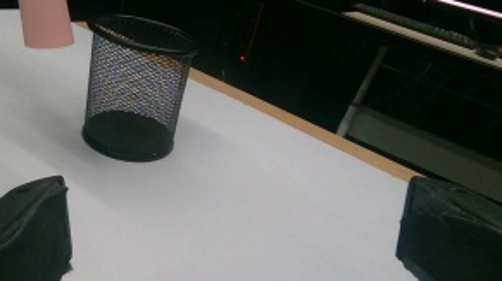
1. Before I do anything, I need to know how wide the cup is.
about 7.5 cm
2. The cup — real length?
about 12.8 cm
3. Camera distance of the cup?
about 28.2 cm
